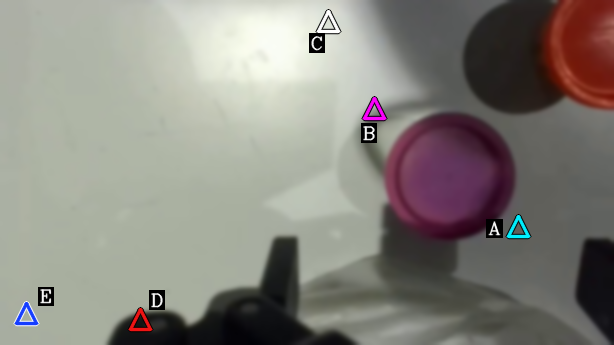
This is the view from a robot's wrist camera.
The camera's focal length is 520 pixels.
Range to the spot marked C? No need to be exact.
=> about 25 centimeters
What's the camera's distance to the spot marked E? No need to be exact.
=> about 32 centimeters
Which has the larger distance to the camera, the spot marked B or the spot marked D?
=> the spot marked B
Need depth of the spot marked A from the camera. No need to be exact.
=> about 25 centimeters
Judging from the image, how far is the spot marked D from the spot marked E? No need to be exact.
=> about 25 centimeters
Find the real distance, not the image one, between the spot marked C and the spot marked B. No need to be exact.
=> about 5 centimeters
